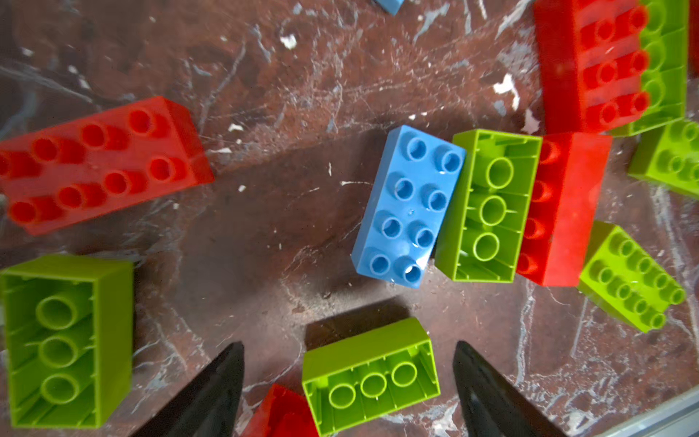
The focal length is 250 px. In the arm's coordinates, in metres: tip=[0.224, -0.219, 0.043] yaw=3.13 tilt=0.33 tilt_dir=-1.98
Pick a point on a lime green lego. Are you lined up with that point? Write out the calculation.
Lime green lego: pixel (69, 296)
Going straight down, the gripper lands at: (336, 304)
Offset right in the picture ≈ -0.106 m
Offset up in the picture ≈ 0.022 m
Picture right, in the arm's axes = (cos(yaw), sin(yaw)) = (cos(3.13), sin(3.13)) = (-1.000, 0.012)
Picture up, in the arm's axes = (-sin(yaw), cos(yaw)) = (-0.012, -1.000)
Move = offset right × picture right + offset up × picture up = -0.106 × (-1.000, 0.012) + 0.022 × (-0.012, -1.000) = (0.106, -0.023) m
Target = tip + move = (0.224, -0.219) + (0.106, -0.023) = (0.330, -0.242) m
Length of the move = √(0.106² + (-0.023)²) = 0.108 m
Lined up (within 0.02 m)? 0.108 ≥ 0.02, so no
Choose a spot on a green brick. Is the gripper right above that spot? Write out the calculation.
Green brick: pixel (370, 375)
Going straight down, the gripper lands at: (336, 304)
Offset right in the picture ≈ 0.014 m
Offset up in the picture ≈ -0.025 m
Picture right, in the arm's axes = (cos(yaw), sin(yaw)) = (cos(3.13), sin(3.13)) = (-1.000, 0.012)
Picture up, in the arm's axes = (-sin(yaw), cos(yaw)) = (-0.012, -1.000)
Move = offset right × picture right + offset up × picture up = 0.014 × (-1.000, 0.012) + (-0.025) × (-0.012, -1.000) = (-0.014, 0.025) m
Target = tip + move = (0.224, -0.219) + (-0.014, 0.025) = (0.210, -0.194) m
Length of the move = √((-0.014)² + 0.025²) = 0.029 m
Lined up (within 0.02 m)? 0.029 ≥ 0.02, so no
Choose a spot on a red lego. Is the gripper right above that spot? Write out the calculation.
Red lego: pixel (113, 160)
Going straight down, the gripper lands at: (336, 304)
Offset right in the picture ≈ -0.084 m
Offset up in the picture ≈ 0.070 m
Picture right, in the arm's axes = (cos(yaw), sin(yaw)) = (cos(3.13), sin(3.13)) = (-1.000, 0.012)
Picture up, in the arm's axes = (-sin(yaw), cos(yaw)) = (-0.012, -1.000)
Move = offset right × picture right + offset up × picture up = -0.084 × (-1.000, 0.012) + 0.070 × (-0.012, -1.000) = (0.083, -0.071) m
Target = tip + move = (0.224, -0.219) + (0.083, -0.071) = (0.307, -0.290) m
Length of the move = √(0.083² + (-0.071)²) = 0.109 m
Lined up (within 0.02 m)? 0.109 ≥ 0.02, so no
